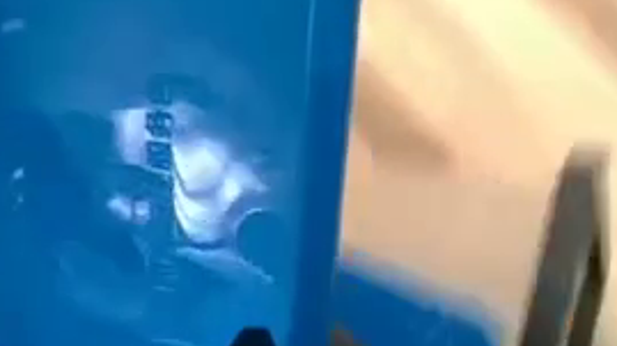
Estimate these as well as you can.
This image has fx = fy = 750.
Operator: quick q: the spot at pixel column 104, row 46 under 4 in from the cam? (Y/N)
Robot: N
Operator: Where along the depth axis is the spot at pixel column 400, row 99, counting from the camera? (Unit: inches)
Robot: 19 in
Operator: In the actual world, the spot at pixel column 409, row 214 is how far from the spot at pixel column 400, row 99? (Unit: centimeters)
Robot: 8 cm
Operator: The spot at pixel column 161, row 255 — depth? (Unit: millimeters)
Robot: 203 mm
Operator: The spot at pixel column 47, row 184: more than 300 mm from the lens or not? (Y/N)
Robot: N
